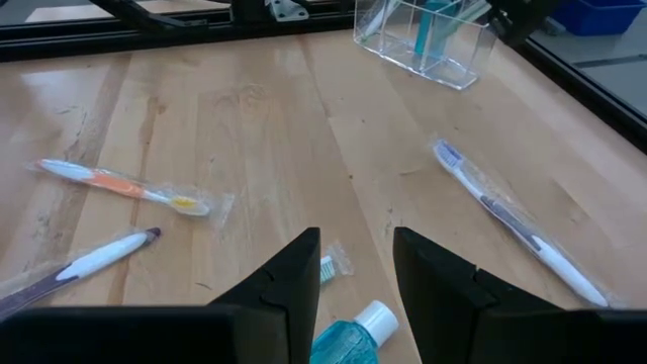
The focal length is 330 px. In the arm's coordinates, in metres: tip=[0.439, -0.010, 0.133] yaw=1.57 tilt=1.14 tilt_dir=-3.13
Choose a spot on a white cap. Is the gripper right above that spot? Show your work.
White cap: at (378, 322)
Where the gripper would land: (349, 352)
Offset right in the image ≈ 0.019 m
Offset up in the image ≈ 0.017 m
Image right, in the arm's axes = (cos(yaw), sin(yaw)) = (cos(1.57), sin(1.57)) = (0.001, 1.000)
Image up, in the arm's axes = (-sin(yaw), cos(yaw)) = (-1.000, 0.001)
Move = offset right × image right + offset up × image up = 0.019 × (0.001, 1.000) + 0.017 × (-1.000, 0.001) = (-0.017, 0.019) m
Goal = tip + move = (0.439, -0.010) + (-0.017, 0.019) = (0.422, 0.009) m
Length of the move = √((-0.017)² + 0.019²) = 0.025 m
Lined up (within 0.02 m)? 0.025 ≥ 0.02, so no
